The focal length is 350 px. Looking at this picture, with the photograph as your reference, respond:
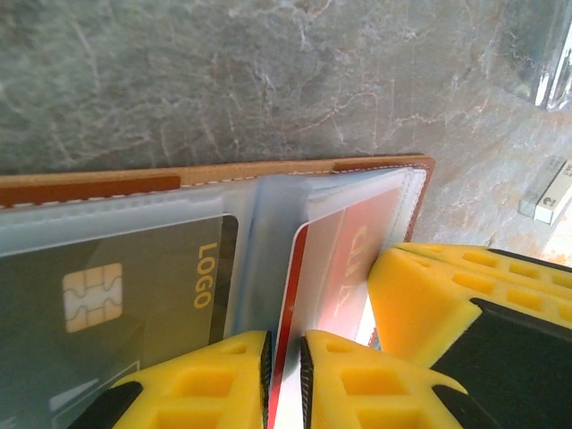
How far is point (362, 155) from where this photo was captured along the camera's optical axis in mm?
101

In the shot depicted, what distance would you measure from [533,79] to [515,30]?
0.050 metres

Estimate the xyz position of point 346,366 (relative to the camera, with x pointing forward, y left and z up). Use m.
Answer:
(0.070, -0.013, -0.030)

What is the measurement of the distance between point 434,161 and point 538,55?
0.084 meters

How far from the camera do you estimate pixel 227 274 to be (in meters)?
0.076

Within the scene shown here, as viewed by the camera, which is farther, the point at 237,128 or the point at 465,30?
the point at 465,30

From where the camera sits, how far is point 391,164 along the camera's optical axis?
11.1cm

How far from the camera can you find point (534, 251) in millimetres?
458

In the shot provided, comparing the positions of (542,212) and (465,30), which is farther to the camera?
(542,212)

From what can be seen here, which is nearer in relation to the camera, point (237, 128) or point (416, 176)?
point (237, 128)

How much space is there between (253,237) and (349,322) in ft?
0.206

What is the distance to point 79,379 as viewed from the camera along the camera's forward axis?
0.197ft

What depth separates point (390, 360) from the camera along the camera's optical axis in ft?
0.235

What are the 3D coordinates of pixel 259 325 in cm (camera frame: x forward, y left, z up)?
(8.7, 0.5, -2.7)

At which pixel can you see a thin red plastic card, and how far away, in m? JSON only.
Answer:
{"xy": [343, 259], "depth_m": 0.100}

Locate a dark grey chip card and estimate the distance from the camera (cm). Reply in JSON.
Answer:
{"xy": [116, 286], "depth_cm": 5.8}

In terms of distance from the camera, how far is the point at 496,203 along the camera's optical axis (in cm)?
22.6

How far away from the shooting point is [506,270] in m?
0.107

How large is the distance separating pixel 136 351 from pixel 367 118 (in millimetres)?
78
